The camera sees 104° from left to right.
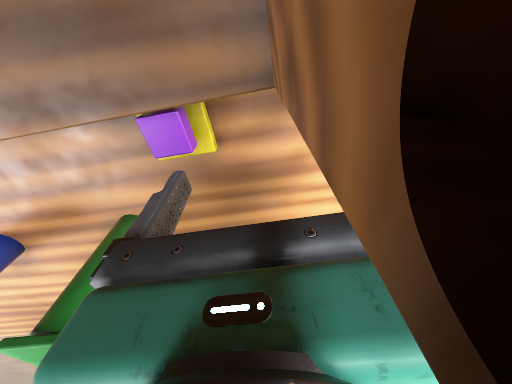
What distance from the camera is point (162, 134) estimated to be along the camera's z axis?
158mm

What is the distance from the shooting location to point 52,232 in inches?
10.73

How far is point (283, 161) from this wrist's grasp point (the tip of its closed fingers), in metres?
0.061

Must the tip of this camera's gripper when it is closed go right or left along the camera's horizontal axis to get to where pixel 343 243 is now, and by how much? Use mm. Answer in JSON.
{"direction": "right", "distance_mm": 31}

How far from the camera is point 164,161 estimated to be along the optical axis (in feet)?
0.695

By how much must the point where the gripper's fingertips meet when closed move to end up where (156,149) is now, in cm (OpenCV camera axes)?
(-8.0, -1.7, 0.2)

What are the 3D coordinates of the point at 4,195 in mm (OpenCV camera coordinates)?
(-297, 4, 235)

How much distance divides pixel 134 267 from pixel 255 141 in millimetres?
156

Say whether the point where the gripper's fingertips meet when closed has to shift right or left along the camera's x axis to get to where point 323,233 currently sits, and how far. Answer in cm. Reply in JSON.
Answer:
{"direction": "right", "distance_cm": 2.6}

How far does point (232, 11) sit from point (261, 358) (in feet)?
0.509

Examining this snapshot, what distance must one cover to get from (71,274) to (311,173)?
417 mm

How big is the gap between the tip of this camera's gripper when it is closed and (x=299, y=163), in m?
0.072

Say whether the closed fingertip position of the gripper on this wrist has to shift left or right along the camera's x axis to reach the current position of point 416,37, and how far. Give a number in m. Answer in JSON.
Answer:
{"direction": "right", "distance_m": 0.052}

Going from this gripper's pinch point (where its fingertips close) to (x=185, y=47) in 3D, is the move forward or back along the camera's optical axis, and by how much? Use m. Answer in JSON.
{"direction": "back", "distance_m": 0.041}

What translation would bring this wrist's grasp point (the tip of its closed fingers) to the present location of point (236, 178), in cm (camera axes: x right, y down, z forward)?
(-2.0, 0.3, 6.2)

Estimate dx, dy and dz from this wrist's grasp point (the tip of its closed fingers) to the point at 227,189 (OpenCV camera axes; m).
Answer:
(-0.031, 0.015, 0.070)

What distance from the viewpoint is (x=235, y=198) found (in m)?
0.242

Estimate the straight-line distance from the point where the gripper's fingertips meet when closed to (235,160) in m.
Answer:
0.054

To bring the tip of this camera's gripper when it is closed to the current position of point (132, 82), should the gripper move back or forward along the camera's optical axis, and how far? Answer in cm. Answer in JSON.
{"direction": "back", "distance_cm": 3.1}

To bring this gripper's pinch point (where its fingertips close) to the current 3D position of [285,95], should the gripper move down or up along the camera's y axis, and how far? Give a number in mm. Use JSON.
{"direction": "up", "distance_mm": 22}
